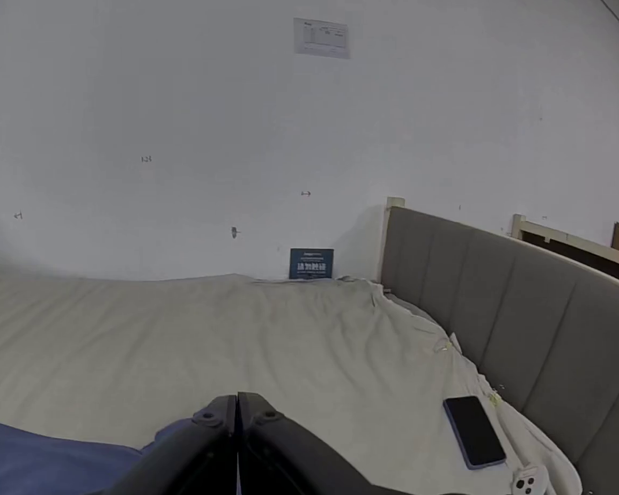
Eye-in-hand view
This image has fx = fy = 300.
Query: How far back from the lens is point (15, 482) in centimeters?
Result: The camera is separated from point (15, 482) by 18.5 cm.
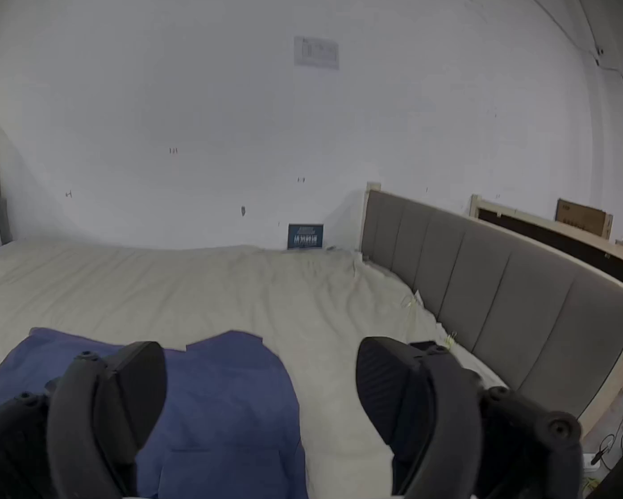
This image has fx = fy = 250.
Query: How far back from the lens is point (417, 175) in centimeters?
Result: The camera is separated from point (417, 175) by 130.9 cm.
